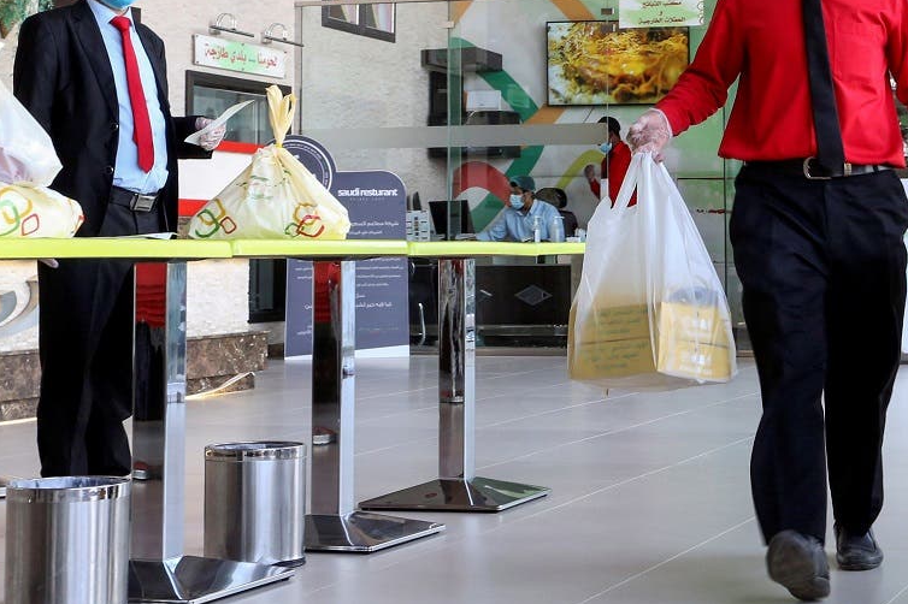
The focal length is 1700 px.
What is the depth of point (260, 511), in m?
3.551
